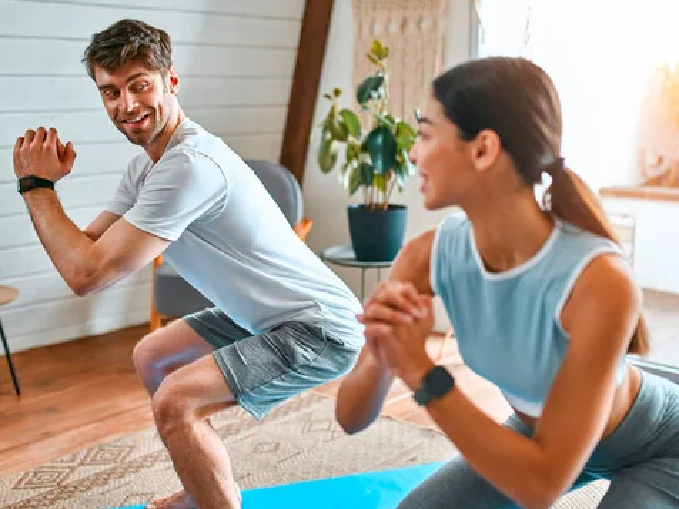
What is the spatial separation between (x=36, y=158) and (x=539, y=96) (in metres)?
1.17

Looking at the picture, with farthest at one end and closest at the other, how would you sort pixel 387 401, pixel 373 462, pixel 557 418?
pixel 387 401 → pixel 373 462 → pixel 557 418

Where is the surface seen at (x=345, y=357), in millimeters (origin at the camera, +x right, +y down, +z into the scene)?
(15, 231, 2008)

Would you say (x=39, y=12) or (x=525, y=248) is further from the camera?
(x=39, y=12)

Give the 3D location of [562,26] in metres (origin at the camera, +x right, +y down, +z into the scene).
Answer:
(0.96, -0.98, 3.83)

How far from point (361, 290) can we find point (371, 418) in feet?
9.17

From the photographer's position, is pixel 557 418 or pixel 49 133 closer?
pixel 557 418

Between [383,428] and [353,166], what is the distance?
1580mm

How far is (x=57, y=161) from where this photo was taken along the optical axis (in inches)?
76.7

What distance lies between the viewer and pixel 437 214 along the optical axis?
4052mm

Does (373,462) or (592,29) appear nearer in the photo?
(373,462)

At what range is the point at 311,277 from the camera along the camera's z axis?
201 cm

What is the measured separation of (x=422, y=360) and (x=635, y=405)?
0.40 m

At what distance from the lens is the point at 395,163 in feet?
11.9

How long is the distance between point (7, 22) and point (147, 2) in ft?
2.01

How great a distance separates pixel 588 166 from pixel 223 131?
169cm

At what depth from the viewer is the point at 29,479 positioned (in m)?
2.61

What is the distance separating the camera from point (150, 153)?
81.9 inches

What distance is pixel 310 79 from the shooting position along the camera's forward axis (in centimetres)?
440

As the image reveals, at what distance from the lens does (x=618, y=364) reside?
3.99ft

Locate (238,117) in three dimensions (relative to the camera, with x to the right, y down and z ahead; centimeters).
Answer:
(-48, -65, 426)

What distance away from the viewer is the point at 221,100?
4.15m

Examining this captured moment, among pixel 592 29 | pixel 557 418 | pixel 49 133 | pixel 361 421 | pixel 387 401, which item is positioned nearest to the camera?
pixel 557 418
